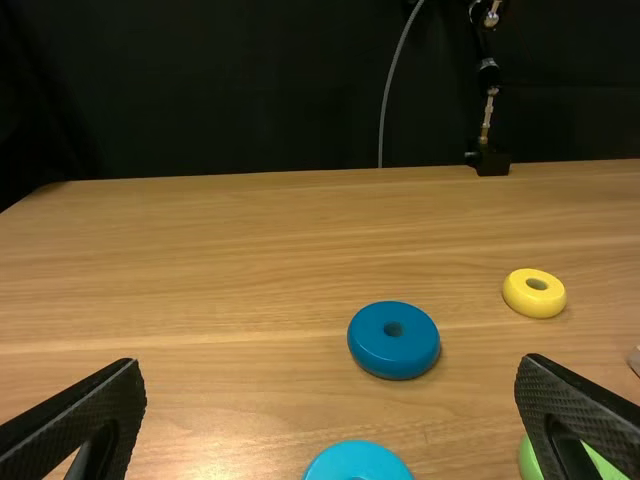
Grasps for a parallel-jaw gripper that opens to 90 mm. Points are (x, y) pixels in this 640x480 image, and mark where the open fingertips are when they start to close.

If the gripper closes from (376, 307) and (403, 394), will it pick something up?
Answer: Yes

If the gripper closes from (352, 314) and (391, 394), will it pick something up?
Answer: Yes

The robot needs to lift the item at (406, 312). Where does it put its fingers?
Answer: [[334, 337], [452, 353]]

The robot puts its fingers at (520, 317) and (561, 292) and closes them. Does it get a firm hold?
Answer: Yes

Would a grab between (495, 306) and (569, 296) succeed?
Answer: Yes

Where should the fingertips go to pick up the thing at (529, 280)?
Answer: [[489, 286], [577, 313]]

